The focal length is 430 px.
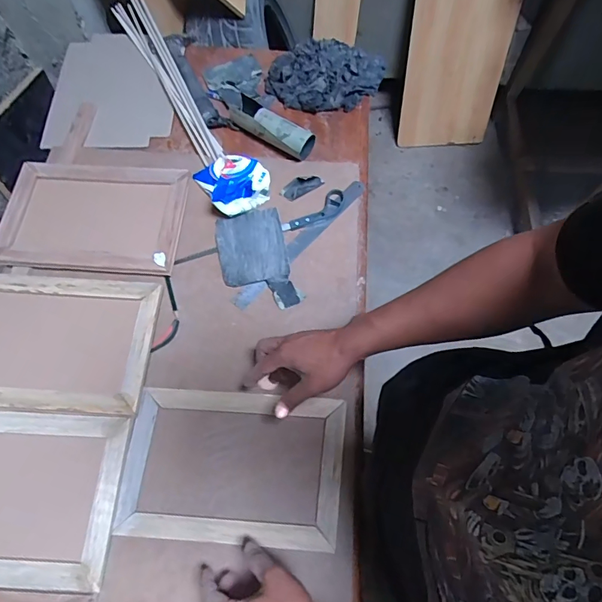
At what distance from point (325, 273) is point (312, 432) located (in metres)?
0.259

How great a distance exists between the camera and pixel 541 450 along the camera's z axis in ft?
0.954

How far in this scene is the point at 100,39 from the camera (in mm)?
932

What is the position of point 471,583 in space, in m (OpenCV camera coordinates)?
(0.116, 0.193, 0.291)

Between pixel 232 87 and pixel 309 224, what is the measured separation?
35.8 cm

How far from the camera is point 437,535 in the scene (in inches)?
12.90

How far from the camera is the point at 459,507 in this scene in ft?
0.970

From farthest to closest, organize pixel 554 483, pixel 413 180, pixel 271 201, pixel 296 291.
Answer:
1. pixel 413 180
2. pixel 271 201
3. pixel 296 291
4. pixel 554 483

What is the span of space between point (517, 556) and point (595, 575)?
0.041 meters

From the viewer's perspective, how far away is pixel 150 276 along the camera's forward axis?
2.262 feet

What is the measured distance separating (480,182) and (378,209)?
466 millimetres

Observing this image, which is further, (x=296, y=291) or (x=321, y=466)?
(x=296, y=291)

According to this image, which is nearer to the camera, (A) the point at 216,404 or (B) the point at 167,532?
(B) the point at 167,532

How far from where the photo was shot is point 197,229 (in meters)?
0.740

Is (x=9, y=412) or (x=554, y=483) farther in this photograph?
(x=9, y=412)

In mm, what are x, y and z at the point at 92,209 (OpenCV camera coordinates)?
(-355, -156, 724)

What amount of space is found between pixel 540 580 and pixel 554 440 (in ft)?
0.303

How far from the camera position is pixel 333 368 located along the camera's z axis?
0.531m

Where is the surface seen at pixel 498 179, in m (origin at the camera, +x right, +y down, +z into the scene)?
(0.805, -0.497, 1.737)

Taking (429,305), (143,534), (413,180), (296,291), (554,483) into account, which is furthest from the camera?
(413,180)

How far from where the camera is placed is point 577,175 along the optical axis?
162.3 centimetres

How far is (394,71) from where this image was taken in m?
1.680

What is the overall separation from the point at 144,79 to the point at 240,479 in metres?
0.802
